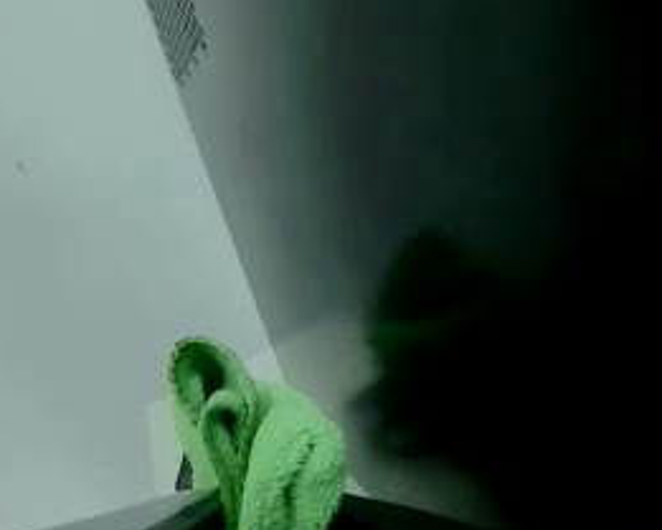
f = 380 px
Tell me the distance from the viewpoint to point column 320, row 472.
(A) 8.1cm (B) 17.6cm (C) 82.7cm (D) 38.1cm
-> A
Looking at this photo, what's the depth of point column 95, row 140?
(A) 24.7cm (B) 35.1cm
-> B
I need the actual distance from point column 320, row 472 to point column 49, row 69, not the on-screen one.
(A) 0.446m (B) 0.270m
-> A
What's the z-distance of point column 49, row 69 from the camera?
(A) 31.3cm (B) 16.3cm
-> A
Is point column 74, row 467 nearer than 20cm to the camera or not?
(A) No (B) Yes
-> A
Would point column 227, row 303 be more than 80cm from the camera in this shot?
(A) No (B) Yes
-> A
